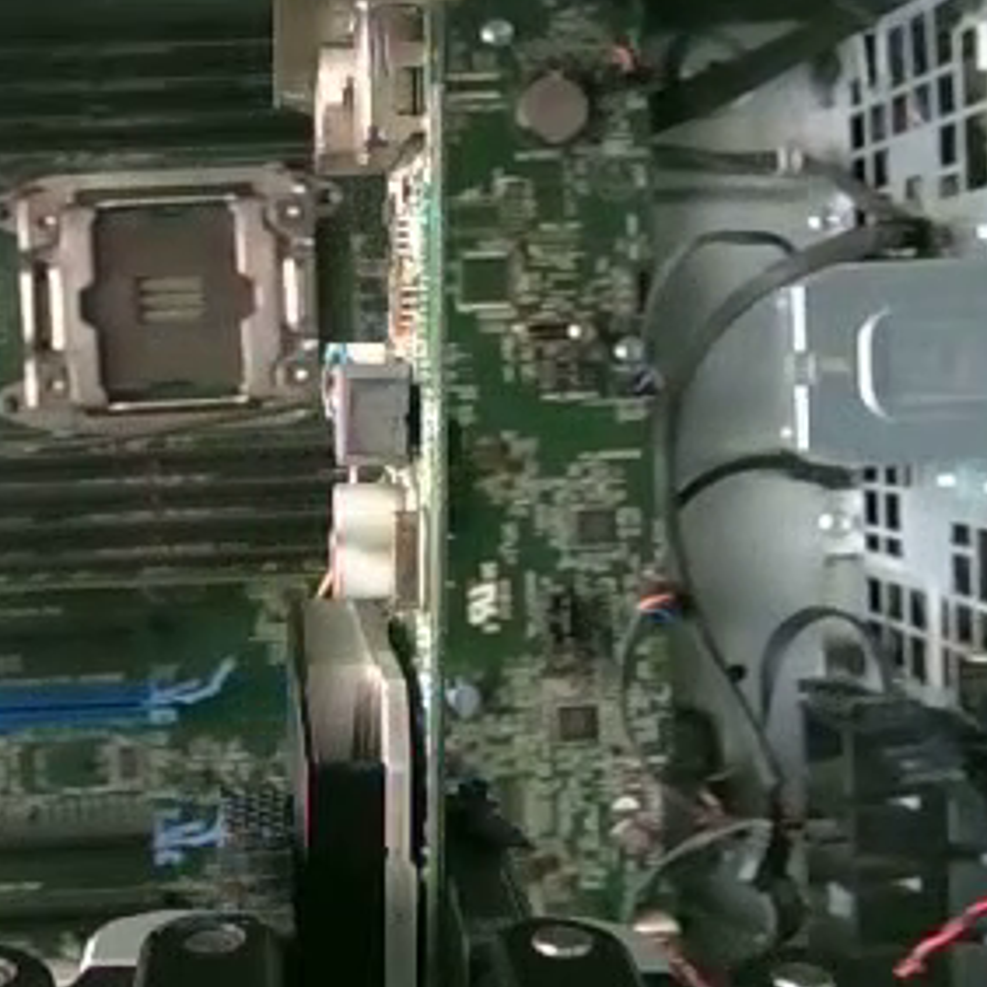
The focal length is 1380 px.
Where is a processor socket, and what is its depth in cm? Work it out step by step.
Location: (159, 278)
Opposite edges: (22, 305), (312, 294)
Apparent size = √((312 − 22)² + (305 − 294)²) = 290 px
True size ≈ 8.4 cm
Distance from the camera = focal length × true size ÷ apparent size = 1380 × 8.4 ÷ 290 = 40.0 cm
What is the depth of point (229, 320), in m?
0.400
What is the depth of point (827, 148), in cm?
42.5
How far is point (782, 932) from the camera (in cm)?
39.6
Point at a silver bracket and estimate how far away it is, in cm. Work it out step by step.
Location: (929, 362)
Opposite edges: (963, 261), (973, 457)
Apparent size = √((973 − 963)² + (457 − 261)²) = 196 px
True size ≈ 4.7 cm
Distance from the camera = focal length × true size ÷ apparent size = 1380 × 4.7 ÷ 196 = 33.1 cm
